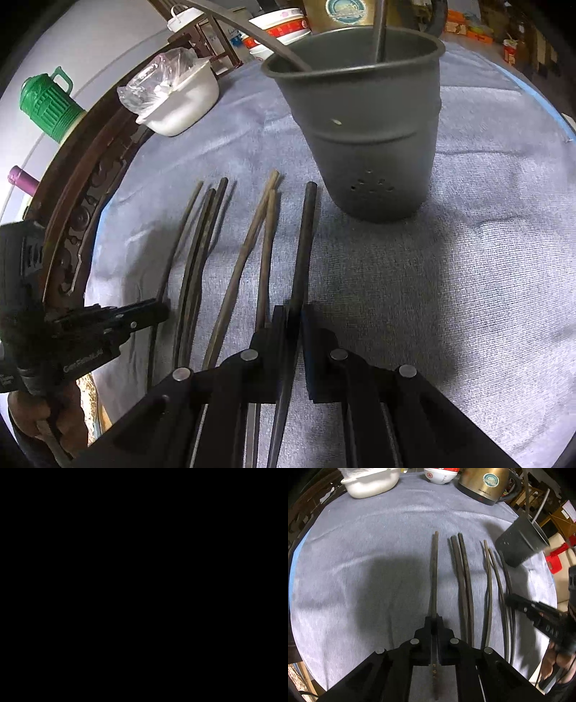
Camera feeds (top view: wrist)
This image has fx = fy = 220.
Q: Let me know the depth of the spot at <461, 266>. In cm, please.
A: 9.8 cm
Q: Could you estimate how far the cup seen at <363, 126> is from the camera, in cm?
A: 6.8 cm
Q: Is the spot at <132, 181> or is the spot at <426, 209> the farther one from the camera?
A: The spot at <132, 181>
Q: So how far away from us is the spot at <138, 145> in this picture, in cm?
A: 43.3 cm
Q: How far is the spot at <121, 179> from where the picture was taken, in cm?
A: 40.5 cm
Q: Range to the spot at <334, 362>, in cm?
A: 7.2 cm
